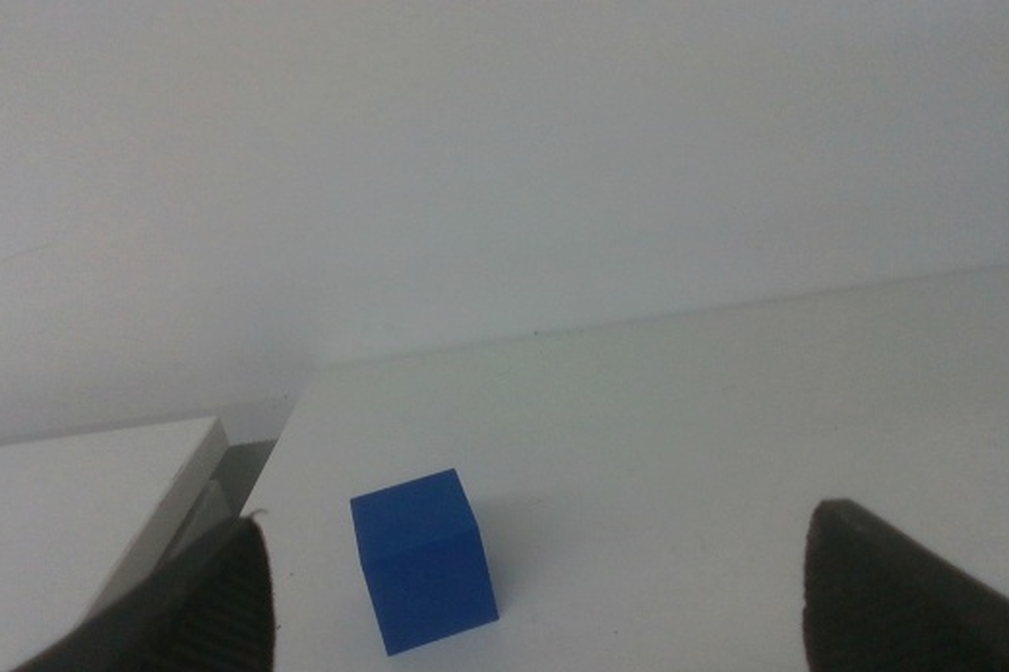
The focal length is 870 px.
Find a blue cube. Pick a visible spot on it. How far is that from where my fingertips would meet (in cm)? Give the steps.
Where the fingertips would meet: pixel (546, 563), depth ≈ 11.9 cm
Blue cube: pixel (417, 529), depth ≈ 36.7 cm
Forward = object depth - fingertip depth = 36.7 - 11.9 = 24.8 cm
Right of the fingertips ≈ -4.6 cm
Down from the fingertips ≈ 4.5 cm
Distance = √(forward² + right² + down²) = √(24.8² + (-4.6)² + 4.5²) = 25.6 cm
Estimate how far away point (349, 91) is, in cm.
57.4
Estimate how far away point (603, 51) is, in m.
0.56
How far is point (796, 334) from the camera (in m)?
0.58
